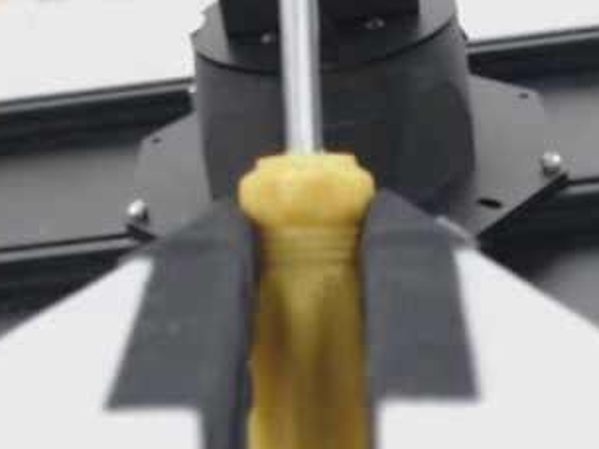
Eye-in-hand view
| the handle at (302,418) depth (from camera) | 4.7 in |
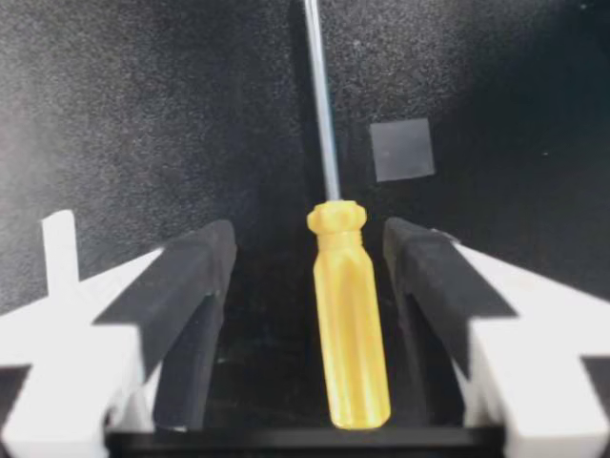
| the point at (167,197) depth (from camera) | 7.3 in |
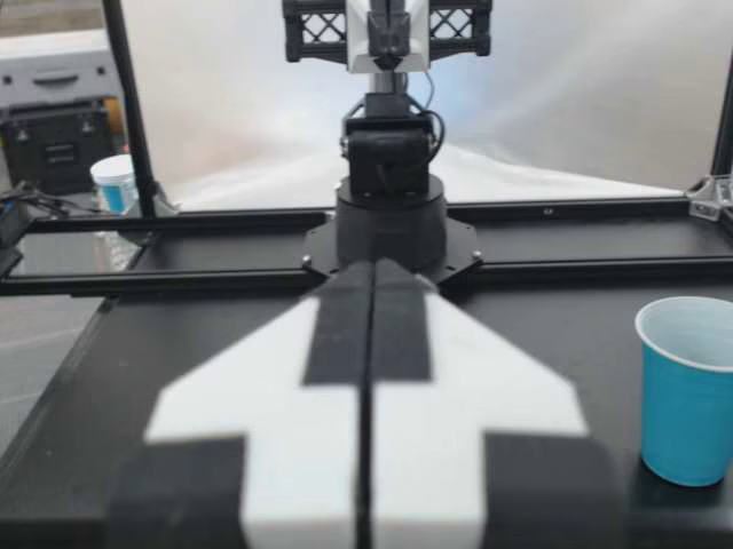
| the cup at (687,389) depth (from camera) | 19.3 in |
